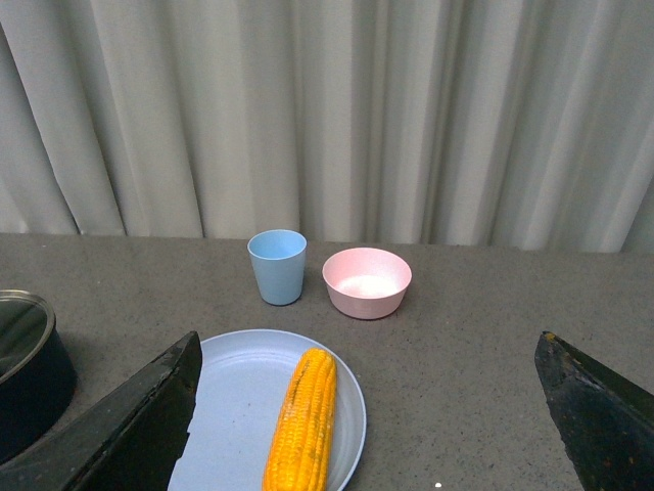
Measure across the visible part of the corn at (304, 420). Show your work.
Real span: about 4.9 cm
Edge pixels: (278, 417), (333, 424)
Span in the image = sqrt((333 - 278)^2 + (424 - 417)^2) = 55 px
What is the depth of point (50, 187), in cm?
69.7
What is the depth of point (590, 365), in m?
0.09
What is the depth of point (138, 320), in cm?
53.8
